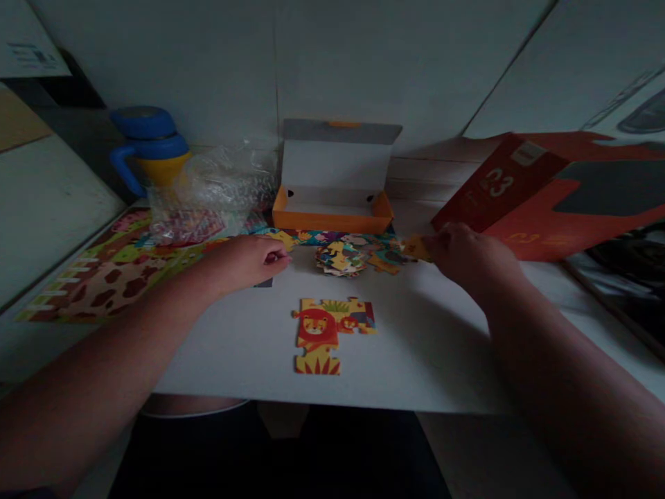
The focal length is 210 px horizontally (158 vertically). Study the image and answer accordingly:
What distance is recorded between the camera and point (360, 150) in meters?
0.449

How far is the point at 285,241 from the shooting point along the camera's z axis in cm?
39.8

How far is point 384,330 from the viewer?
304mm

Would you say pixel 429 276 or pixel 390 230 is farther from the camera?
pixel 390 230

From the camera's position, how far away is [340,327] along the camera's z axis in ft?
0.974

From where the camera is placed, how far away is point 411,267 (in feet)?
1.298

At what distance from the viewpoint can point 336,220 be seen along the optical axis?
43.3cm

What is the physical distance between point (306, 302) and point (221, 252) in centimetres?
15.6

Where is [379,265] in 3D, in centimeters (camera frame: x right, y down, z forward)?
(7.9, 3.8, 38.9)

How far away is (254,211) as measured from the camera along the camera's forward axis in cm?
44.1

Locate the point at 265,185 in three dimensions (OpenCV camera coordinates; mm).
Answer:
(-138, -172, 416)

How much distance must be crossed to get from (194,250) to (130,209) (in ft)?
0.775

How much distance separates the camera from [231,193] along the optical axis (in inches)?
13.57

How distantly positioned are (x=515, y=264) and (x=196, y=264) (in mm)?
393

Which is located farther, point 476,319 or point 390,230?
point 390,230

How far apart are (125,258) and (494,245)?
560mm

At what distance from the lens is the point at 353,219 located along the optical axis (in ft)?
1.423

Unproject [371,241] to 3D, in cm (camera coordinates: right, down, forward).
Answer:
(7.4, -2.2, 43.4)

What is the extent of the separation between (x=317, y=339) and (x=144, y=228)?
16.29 inches

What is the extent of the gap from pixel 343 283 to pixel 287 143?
383mm
